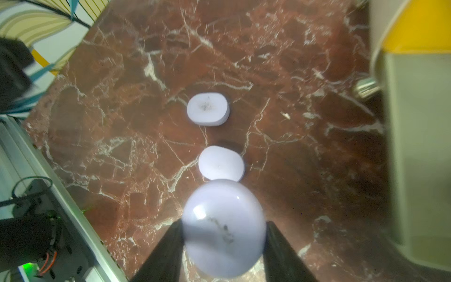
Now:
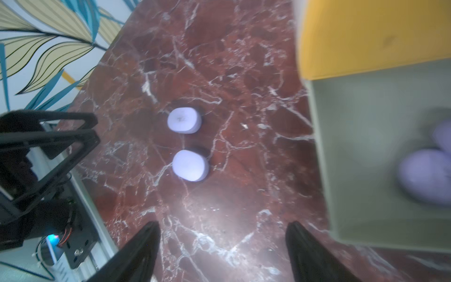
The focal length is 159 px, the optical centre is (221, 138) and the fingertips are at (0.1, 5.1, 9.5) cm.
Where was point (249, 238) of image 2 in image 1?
[305, 252]
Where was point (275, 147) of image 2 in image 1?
[329, 140]
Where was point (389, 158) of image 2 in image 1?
out of view
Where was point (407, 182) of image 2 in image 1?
out of view
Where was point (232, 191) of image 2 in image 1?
[277, 194]
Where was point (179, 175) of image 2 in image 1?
[206, 177]
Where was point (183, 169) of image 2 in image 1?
[213, 169]
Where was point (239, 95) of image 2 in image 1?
[275, 79]
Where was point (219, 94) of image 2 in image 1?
[248, 78]
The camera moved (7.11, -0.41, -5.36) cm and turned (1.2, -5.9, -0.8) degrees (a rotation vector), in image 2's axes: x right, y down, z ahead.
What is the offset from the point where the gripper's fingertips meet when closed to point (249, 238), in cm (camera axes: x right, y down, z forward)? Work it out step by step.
In image 1: (305, 252)
Lens distortion: small
Without the rotation = (305, 252) rotated by (-1.2, 5.9, 0.8) degrees = (327, 266)
Disparity in x = 327 - 249 = 78 px
Pixels from centre = 327 - 221 = 106 px
Depth = (focal length * move right - pixels from centre * move ahead) / disparity = (159 * 7.11 - 106 * (-5.36)) / 78 = (1130.49 - (-568.16)) / 78 = 1698.65 / 78 = 21.8 cm
Right of the camera ≈ 3.9 cm
Down from the camera ≈ 12.8 cm
From the fingertips = (right, down, depth) - fingertips = (3.9, 12.8, 21.8) - (0.1, 5.1, 9.5) = (3.8, 7.7, 12.3) cm
Would closing now pinch that exact spot? no
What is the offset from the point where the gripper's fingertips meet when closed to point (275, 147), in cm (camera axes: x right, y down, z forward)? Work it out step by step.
In image 1: (329, 140)
Lens distortion: small
Without the rotation = (329, 140) rotated by (-1.2, 5.9, 0.8) degrees = (355, 145)
Disparity in x = 355 - 275 = 80 px
Pixels from centre = 355 - 221 = 134 px
Depth = (focal length * move right - pixels from centre * move ahead) / disparity = (159 * 7.11 - 134 * (-5.36)) / 80 = (1130.49 - (-718.24)) / 80 = 1848.73 / 80 = 23.1 cm
Right of the camera ≈ 7.9 cm
Down from the camera ≈ 1.1 cm
From the fingertips = (right, down, depth) - fingertips = (7.9, 1.1, 23.1) - (0.1, 5.1, 9.5) = (7.8, -4.0, 13.6) cm
Would closing now pinch that exact spot? no
